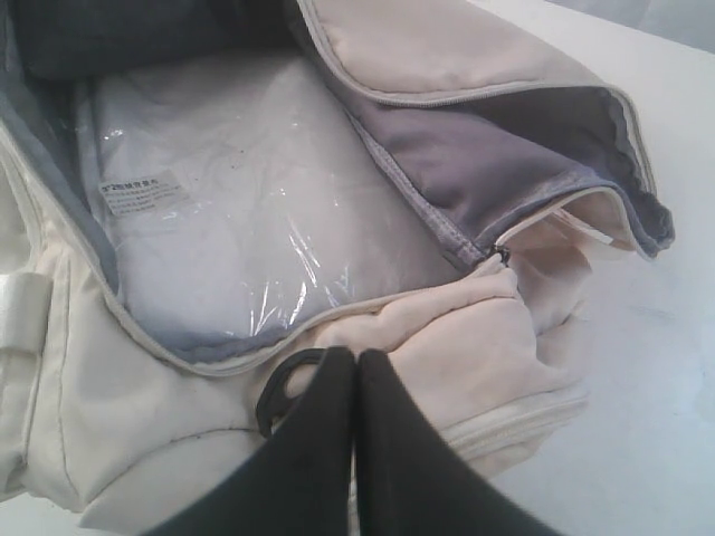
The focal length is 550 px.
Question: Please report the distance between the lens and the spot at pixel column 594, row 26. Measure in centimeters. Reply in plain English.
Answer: In this image, the depth of the spot at pixel column 594, row 26 is roughly 59.9 centimetres.

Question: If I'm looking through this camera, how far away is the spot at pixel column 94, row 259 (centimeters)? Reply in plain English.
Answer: The z-distance from the camera to the spot at pixel column 94, row 259 is 23.7 centimetres.

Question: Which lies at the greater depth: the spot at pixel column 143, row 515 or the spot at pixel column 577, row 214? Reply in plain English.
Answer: Between the spot at pixel column 143, row 515 and the spot at pixel column 577, row 214, the one lying at greater depth is the spot at pixel column 577, row 214.

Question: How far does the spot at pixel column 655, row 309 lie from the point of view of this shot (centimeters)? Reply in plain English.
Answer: From the lens, the spot at pixel column 655, row 309 is about 42.0 centimetres away.

